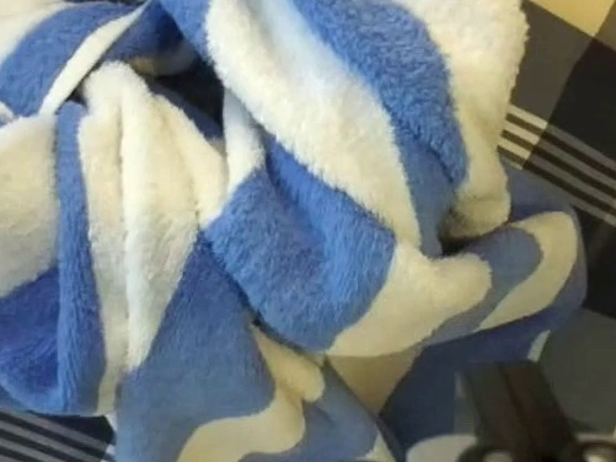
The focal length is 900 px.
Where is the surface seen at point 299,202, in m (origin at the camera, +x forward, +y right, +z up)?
(0.337, -0.003, 0.010)

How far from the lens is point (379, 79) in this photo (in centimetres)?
32.2

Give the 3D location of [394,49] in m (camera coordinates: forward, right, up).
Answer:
(0.317, 0.030, 0.062)

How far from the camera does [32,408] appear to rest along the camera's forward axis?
1.104 ft

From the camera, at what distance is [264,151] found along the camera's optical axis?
1.144ft

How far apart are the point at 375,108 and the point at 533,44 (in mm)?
273

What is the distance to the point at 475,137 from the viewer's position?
334mm

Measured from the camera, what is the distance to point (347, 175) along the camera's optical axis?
1.072ft

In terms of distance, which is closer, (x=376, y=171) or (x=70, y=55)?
(x=376, y=171)

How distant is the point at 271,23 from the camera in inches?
13.52

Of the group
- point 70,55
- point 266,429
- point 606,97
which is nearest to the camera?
point 70,55

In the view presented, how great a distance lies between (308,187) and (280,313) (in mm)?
48

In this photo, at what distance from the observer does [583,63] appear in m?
0.57

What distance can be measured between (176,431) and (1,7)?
194 mm

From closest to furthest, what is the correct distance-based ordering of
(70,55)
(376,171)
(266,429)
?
(376,171) < (70,55) < (266,429)

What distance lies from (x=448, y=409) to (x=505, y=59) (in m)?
0.32

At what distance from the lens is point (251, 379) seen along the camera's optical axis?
1.169ft

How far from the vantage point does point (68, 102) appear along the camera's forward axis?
14.14 inches

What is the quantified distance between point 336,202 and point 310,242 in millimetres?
18

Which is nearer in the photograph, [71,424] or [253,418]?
[253,418]

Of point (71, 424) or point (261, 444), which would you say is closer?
point (261, 444)

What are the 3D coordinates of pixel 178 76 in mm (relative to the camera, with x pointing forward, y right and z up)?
(419, -58, 69)

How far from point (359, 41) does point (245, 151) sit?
0.06m
